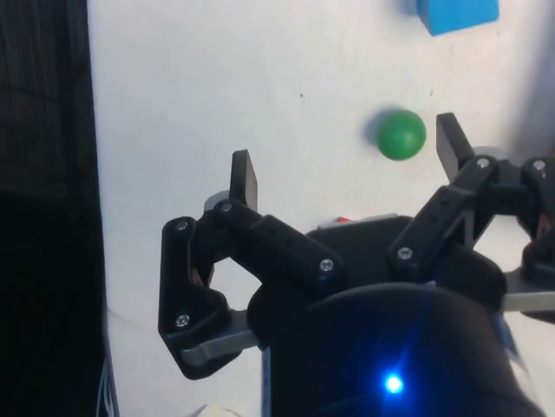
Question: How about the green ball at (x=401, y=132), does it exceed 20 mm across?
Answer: yes

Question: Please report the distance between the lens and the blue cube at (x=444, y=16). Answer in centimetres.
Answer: I'd estimate 37.9 cm.

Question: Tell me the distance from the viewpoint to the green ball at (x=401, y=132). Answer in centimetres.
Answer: Close to 45.0 cm.

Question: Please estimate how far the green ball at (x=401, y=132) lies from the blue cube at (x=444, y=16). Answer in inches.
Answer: Estimated: 4.0 in.

